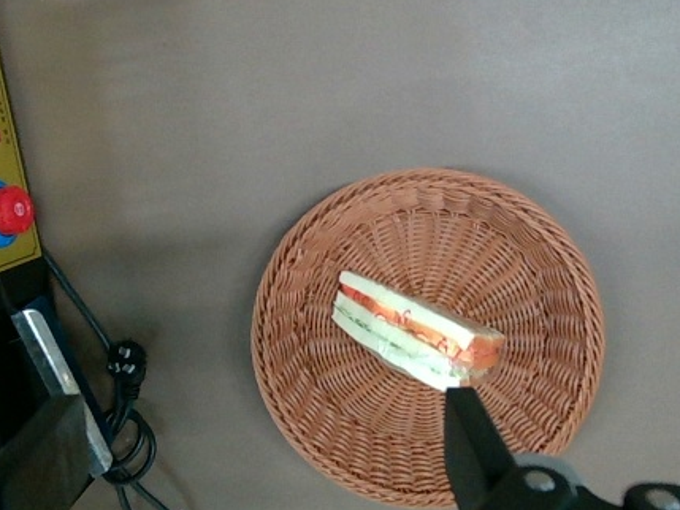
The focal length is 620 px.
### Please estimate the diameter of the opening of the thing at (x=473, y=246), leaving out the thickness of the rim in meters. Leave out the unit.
0.27

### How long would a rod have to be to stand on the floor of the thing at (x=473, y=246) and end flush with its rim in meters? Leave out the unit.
0.04

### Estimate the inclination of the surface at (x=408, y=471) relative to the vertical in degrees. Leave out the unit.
33

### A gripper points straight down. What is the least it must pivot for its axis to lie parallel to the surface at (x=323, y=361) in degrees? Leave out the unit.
87

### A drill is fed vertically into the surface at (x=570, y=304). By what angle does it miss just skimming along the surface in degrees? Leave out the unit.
31

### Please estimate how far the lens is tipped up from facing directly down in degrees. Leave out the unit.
13

